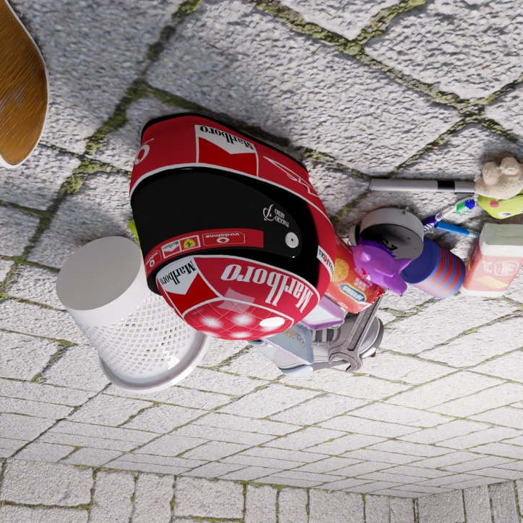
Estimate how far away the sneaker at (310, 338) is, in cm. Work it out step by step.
Edges: (252, 346), (382, 321)
Real span across the line of sight ≈ 25.2 cm
Apparent span = sqrt((382 - 252)^2 + (346 - 321)^2) = 132 px
Focal length ≈ 670 px
Distance = focal length * real span / apparent span = 670 * 25.2 / 132 = 127.9 cm
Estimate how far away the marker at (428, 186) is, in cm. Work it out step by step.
Edges: (368, 184), (474, 186)
Real span across the line of sight ≈ 13.9 cm
Apparent span = sqrt((474 - 368)^2 + (186 - 184)^2) = 106 px
Distance = focal length * real span / apparent span = 670 * 13.9 / 106 = 87.9 cm
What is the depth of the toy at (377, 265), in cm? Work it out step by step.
Edges: (353, 257), (407, 285)
Real span across the line of sight ≈ 8.6 cm
Apparent span = sqrt((407 - 353)^2 + (285 - 257)^2) = 61 px
Distance = focal length * real span / apparent span = 670 * 8.6 / 61 = 94.5 cm
